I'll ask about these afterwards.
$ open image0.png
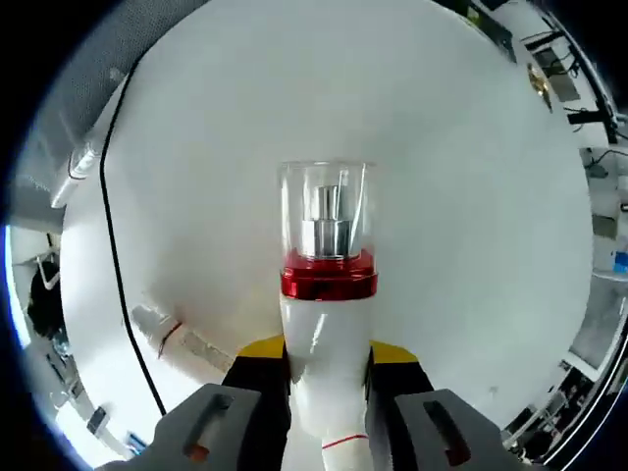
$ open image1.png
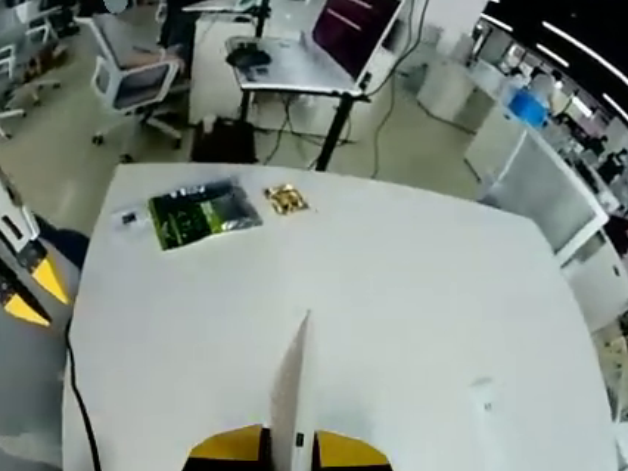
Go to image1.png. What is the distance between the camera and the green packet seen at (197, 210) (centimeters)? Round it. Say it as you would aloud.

forty-six centimetres

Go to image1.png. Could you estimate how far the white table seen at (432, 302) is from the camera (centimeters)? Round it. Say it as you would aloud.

forty-eight centimetres

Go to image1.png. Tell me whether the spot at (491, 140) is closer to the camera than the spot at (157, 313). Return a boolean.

false

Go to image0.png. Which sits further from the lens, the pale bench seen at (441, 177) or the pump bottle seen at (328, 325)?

the pale bench

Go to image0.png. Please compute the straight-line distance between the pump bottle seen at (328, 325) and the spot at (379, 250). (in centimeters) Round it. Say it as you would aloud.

six centimetres

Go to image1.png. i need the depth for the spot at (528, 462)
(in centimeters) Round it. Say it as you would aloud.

thirty-three centimetres

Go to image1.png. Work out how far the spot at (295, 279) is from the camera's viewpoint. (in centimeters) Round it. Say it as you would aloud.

forty-three centimetres

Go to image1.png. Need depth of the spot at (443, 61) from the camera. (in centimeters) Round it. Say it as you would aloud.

three hundred seven centimetres

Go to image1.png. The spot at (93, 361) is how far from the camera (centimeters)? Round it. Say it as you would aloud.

twenty-seven centimetres

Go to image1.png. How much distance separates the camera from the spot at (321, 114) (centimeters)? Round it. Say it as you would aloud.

two hundred four centimetres

